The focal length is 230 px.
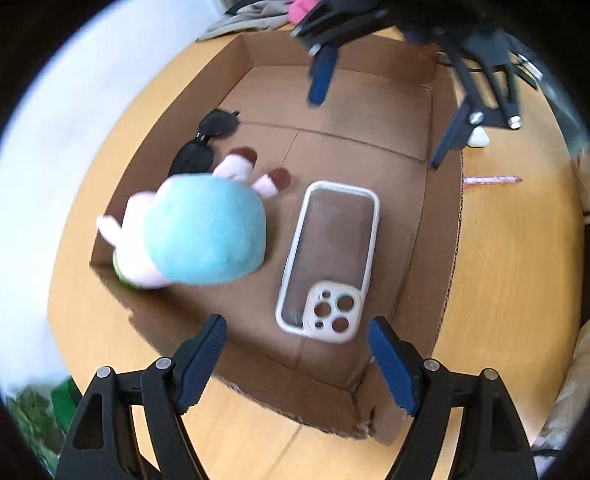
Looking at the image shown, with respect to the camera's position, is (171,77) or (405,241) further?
(171,77)

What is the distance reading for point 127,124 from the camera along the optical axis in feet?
1.31

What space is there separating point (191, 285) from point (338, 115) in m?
0.27

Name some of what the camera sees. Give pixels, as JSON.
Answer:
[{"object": "open cardboard box", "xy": [438, 235]}, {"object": "table", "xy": [516, 276]}, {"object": "pink pen", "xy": [490, 180]}]

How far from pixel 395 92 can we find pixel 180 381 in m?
0.37

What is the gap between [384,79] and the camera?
24.9 centimetres

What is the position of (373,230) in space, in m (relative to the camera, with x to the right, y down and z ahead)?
(0.073, -0.022, 0.205)

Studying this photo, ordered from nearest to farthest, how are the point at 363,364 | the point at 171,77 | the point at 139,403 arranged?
the point at 139,403 → the point at 363,364 → the point at 171,77

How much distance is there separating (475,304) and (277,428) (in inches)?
9.64

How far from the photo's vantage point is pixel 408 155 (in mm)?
217

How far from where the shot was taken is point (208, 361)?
81 millimetres

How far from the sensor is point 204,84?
263mm

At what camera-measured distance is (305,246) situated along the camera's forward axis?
0.22m

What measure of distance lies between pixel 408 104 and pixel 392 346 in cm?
30.7

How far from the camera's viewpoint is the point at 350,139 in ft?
0.77

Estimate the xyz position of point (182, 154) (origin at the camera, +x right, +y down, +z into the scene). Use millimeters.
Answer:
(-158, -138, 264)

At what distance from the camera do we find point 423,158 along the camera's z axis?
21.2 centimetres

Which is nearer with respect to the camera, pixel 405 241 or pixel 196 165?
pixel 405 241
